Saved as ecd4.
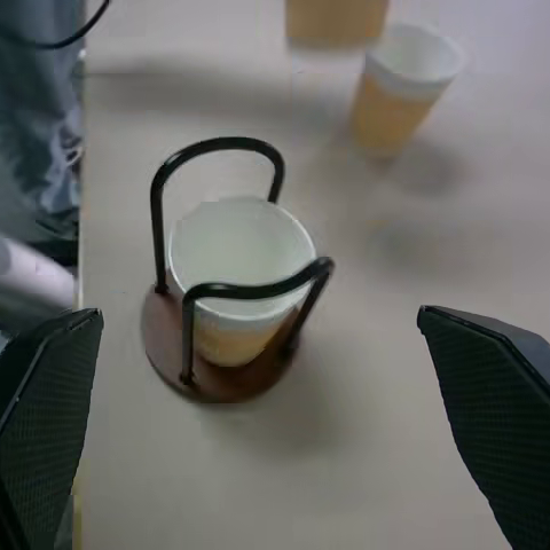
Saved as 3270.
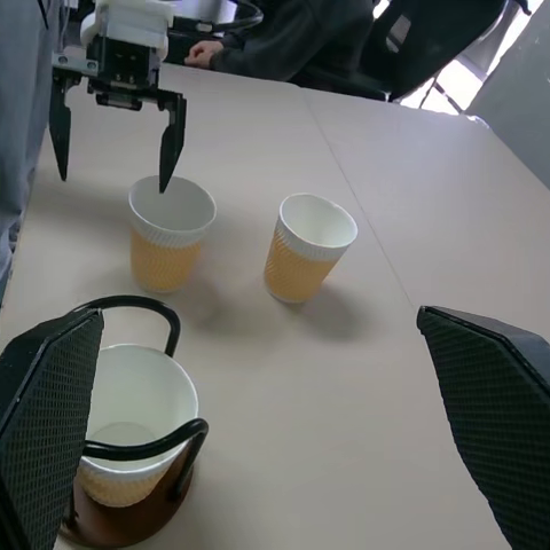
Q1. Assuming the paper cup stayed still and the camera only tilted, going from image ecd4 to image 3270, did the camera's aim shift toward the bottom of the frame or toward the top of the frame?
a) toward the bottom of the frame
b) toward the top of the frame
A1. b) toward the top of the frame

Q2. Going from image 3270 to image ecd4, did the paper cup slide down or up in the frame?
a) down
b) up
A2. b) up

